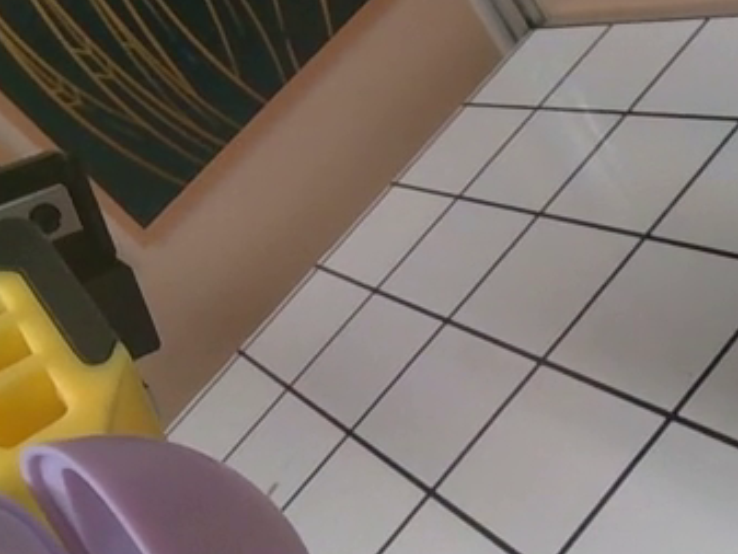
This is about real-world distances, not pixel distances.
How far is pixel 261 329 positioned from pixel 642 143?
0.344 metres

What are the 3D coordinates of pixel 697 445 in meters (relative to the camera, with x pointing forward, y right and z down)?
(0.394, 0.154, 0.079)

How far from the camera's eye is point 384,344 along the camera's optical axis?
2.018 feet

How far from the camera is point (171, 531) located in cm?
8.2

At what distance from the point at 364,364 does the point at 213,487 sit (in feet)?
1.717

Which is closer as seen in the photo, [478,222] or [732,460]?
[732,460]

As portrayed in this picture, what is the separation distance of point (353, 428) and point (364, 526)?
8.8cm

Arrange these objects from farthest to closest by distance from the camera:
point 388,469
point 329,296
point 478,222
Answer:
point 329,296 → point 478,222 → point 388,469

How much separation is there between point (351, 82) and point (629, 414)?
0.484 metres

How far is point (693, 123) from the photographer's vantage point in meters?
0.573

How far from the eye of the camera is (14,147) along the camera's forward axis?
0.700 meters

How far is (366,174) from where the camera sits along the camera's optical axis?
2.761 feet

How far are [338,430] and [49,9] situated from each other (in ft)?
1.309

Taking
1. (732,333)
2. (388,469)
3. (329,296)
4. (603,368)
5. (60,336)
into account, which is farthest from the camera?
(329,296)

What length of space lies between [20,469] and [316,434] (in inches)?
19.48

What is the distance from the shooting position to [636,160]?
1.913 ft

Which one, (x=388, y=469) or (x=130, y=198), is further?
(x=130, y=198)

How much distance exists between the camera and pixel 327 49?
80.7 cm

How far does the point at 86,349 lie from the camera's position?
11.8 cm

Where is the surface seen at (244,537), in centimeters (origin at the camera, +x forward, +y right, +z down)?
(8.8, -1.3, 2.7)

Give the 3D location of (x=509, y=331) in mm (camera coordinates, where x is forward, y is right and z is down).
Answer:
(538, 87, 35)

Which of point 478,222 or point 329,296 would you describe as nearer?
point 478,222

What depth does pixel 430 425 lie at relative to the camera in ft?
1.711
